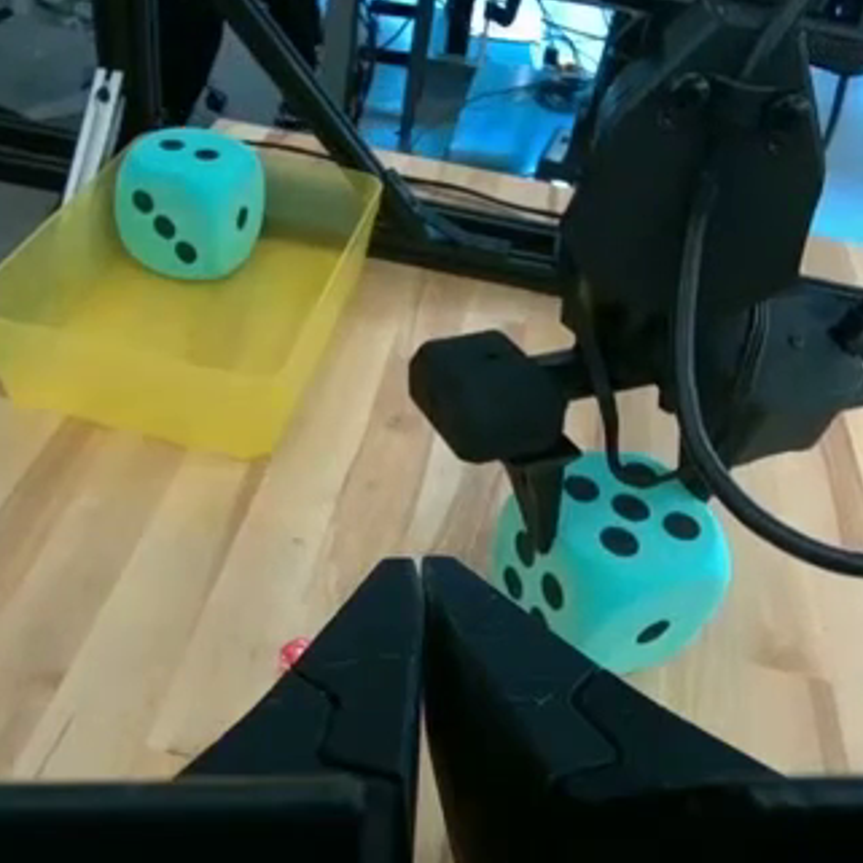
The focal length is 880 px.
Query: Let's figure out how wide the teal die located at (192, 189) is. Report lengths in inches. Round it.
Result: The teal die located at (192, 189): about 4 inches.
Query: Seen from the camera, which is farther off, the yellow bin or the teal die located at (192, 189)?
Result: The farther one is the teal die.
